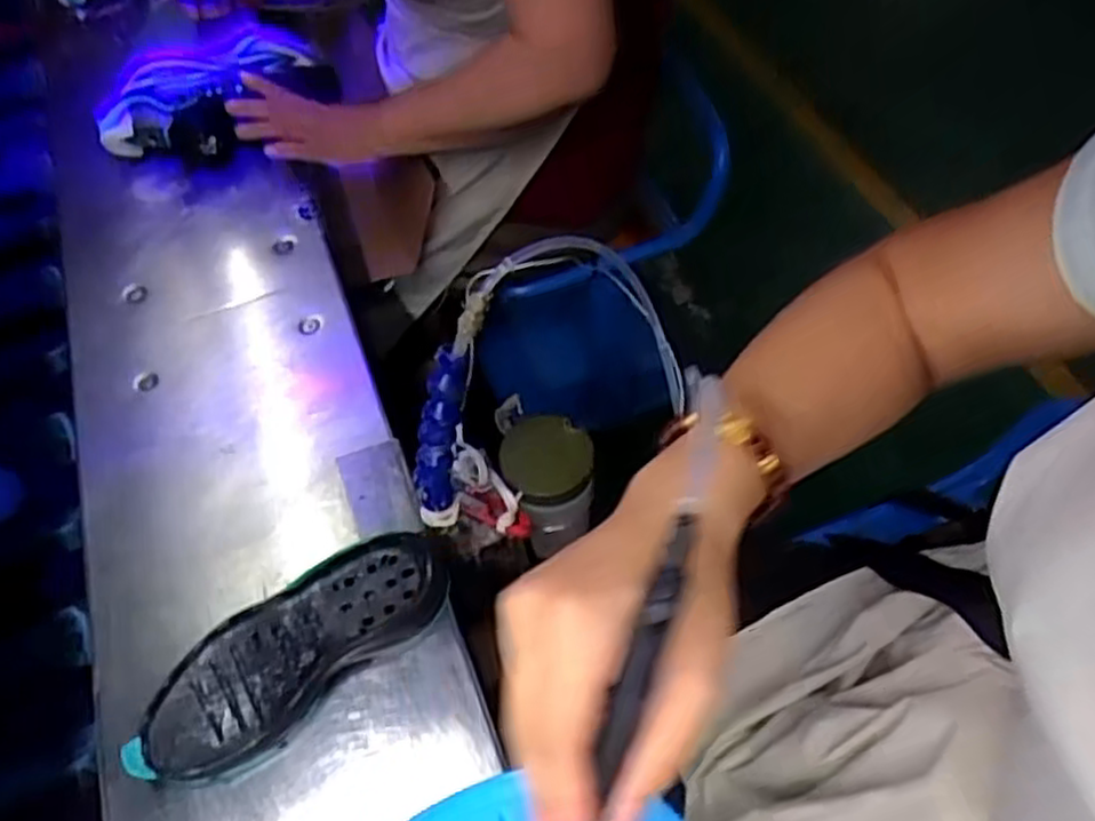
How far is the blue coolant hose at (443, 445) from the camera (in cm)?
56.6
